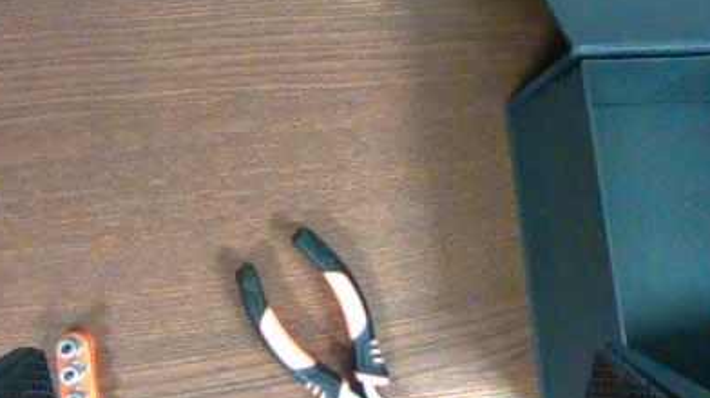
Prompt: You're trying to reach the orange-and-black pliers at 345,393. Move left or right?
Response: Right.

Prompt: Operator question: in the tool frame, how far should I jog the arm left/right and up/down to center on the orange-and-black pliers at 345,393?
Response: 1.1cm right, 16.3cm down.

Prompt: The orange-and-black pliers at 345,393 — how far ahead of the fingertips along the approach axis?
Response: Approximately 14.8cm.

